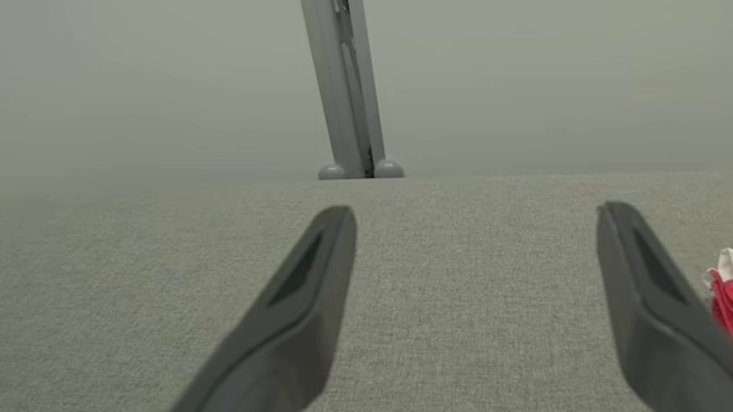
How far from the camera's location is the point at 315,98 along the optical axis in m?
0.790

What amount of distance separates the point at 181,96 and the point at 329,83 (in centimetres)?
20.2

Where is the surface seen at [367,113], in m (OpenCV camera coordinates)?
(0.000, -0.121, 0.797)

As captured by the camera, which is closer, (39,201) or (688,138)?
(39,201)

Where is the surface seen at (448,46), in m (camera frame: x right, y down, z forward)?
(0.096, -0.193, 0.716)

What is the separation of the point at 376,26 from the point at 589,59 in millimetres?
259

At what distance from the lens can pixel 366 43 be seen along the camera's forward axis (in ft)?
2.436

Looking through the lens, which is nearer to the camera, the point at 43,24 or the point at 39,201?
the point at 39,201

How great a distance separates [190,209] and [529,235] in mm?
272

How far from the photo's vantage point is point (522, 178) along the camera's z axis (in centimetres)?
48.5

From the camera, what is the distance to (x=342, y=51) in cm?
76.0

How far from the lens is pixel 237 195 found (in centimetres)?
52.9

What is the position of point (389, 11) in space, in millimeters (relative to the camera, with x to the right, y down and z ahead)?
(25, -232, 714)

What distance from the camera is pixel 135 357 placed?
0.349 m

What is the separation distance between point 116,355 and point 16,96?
68.4cm

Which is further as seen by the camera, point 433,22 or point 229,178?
point 229,178

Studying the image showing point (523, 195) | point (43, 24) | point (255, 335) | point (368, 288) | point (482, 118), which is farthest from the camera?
point (43, 24)

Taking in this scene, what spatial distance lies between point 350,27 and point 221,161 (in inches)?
10.74

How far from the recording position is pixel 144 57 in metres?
0.816

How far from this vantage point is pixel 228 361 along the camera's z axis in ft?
0.254

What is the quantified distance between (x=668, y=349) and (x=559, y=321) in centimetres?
25.8

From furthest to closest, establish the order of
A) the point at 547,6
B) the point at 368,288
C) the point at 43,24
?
the point at 43,24 > the point at 547,6 > the point at 368,288

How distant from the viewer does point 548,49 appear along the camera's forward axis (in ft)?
2.241
